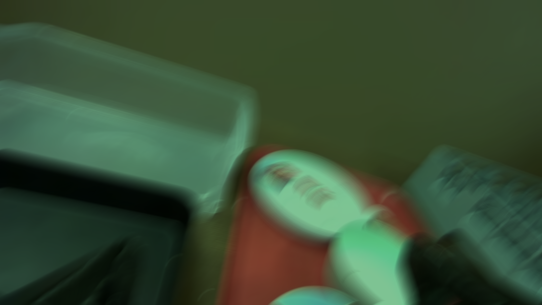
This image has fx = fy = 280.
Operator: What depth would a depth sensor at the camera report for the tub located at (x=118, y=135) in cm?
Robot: about 27.2 centimetres
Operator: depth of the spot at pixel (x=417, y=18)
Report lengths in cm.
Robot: about 52.1 centimetres
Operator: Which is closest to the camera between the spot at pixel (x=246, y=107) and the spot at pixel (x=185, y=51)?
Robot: the spot at pixel (x=246, y=107)
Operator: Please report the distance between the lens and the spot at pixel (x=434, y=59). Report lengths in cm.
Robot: about 56.0 centimetres
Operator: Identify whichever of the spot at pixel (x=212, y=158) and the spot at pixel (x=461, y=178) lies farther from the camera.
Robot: the spot at pixel (x=461, y=178)
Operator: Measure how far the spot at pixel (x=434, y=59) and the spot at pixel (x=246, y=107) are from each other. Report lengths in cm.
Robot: about 42.6 centimetres
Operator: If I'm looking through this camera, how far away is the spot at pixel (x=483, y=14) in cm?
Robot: about 51.9 centimetres
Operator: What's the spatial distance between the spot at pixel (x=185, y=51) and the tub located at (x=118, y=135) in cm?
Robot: about 33.3 centimetres
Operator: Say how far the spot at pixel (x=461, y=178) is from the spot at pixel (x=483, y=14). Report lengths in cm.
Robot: about 32.1 centimetres
